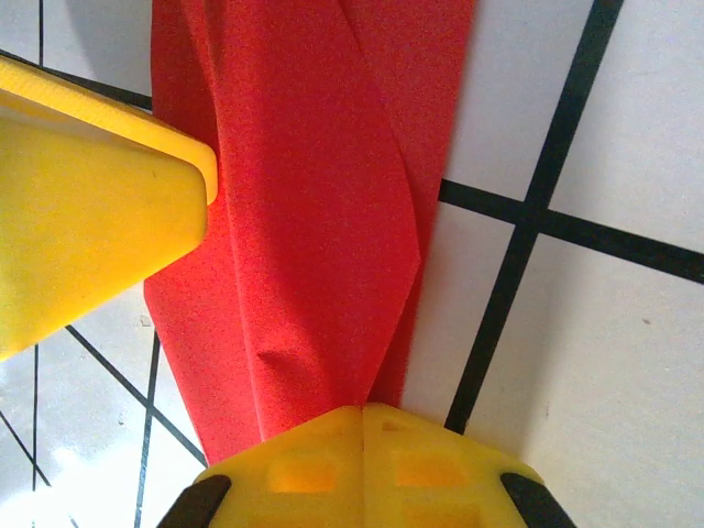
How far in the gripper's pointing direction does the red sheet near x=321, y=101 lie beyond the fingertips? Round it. 0.02 m.
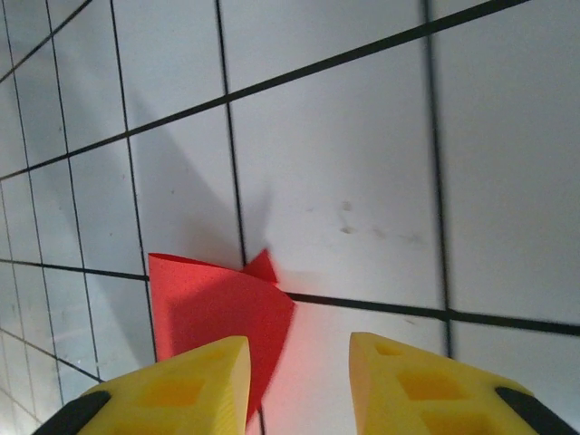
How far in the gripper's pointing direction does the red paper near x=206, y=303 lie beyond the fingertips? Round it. 0.08 m.
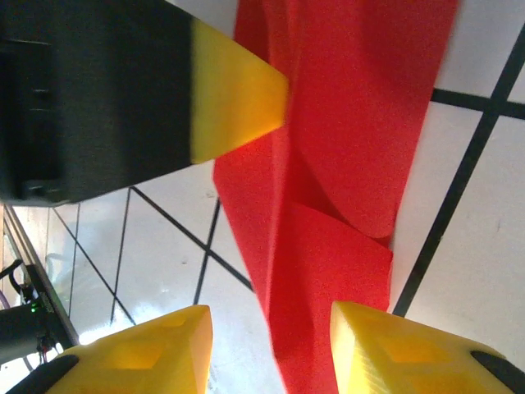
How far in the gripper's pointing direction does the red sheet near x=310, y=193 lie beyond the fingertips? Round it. 0.05 m.
